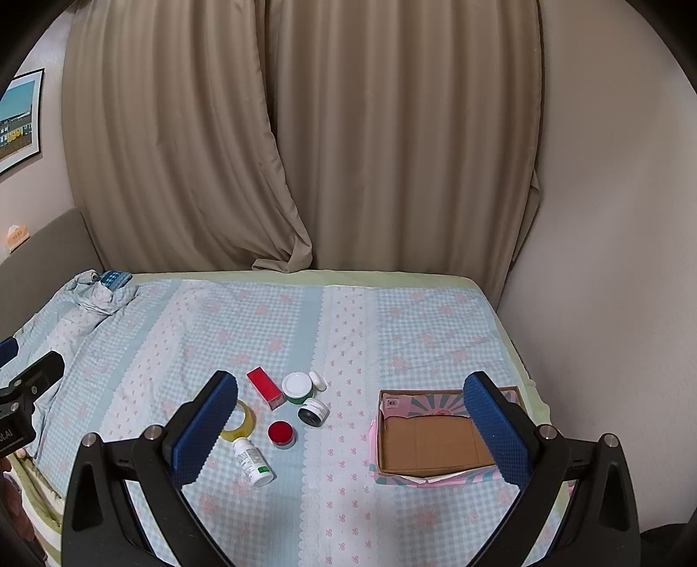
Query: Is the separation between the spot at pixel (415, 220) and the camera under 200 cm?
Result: Yes
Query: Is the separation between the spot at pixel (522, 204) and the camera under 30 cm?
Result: No
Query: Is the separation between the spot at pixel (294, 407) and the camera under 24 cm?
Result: No
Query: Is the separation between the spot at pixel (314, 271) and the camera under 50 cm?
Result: No
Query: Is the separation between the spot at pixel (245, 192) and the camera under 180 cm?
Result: Yes
